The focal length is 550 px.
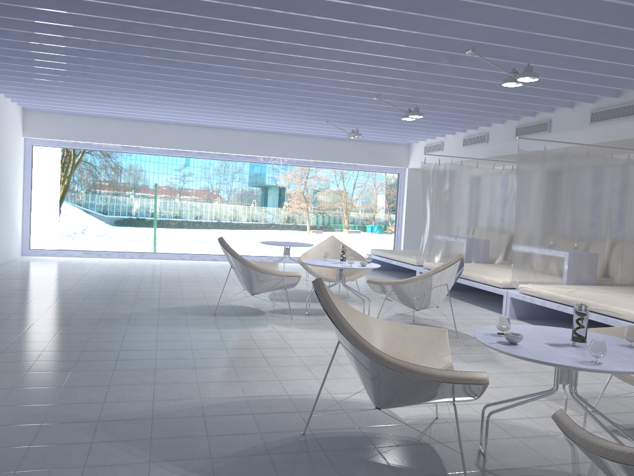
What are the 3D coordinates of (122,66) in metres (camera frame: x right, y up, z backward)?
(-2.09, 1.83, -5.88)

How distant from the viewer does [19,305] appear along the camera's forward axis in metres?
5.28

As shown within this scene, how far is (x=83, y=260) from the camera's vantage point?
9289 millimetres

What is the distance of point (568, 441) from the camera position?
8.97ft

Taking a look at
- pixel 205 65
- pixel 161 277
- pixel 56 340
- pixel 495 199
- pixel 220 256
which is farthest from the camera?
pixel 220 256

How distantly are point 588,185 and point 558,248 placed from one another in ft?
2.60

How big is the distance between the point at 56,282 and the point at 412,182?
272 inches

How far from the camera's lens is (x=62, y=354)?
3732 millimetres

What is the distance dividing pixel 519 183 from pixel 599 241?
1291mm

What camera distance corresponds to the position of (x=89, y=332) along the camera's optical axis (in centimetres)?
438

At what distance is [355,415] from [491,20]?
288 centimetres

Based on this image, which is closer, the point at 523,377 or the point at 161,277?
the point at 523,377

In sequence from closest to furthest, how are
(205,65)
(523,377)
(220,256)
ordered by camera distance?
(523,377) → (205,65) → (220,256)

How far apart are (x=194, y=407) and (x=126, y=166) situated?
9294 millimetres

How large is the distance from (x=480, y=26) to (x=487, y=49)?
1.51 feet

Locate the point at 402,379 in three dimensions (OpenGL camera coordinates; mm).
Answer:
(343, -570, -2213)

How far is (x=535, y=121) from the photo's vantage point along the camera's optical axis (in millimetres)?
7266

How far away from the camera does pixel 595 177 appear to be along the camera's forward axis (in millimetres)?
6232

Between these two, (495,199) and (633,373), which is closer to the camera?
(633,373)

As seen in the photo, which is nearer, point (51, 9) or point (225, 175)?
point (51, 9)

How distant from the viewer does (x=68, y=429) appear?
2545mm

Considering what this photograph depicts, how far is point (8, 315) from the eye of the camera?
481 cm

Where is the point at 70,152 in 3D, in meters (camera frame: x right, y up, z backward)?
(-4.93, 1.72, -10.99)
